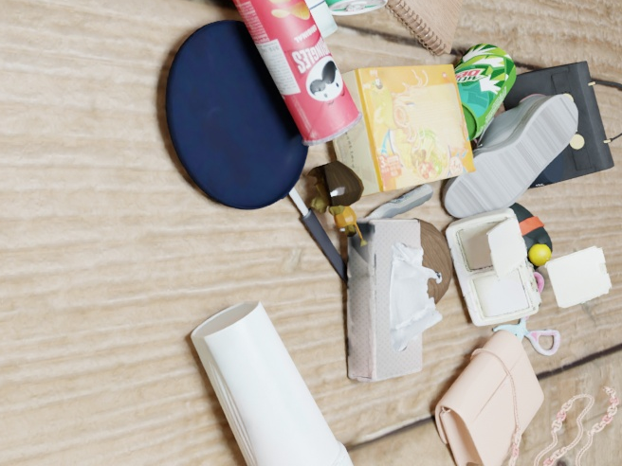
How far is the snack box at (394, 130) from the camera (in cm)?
106.3
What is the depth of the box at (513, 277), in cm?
110.2
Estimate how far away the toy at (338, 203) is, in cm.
95.5
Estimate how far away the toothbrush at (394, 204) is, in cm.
106.3
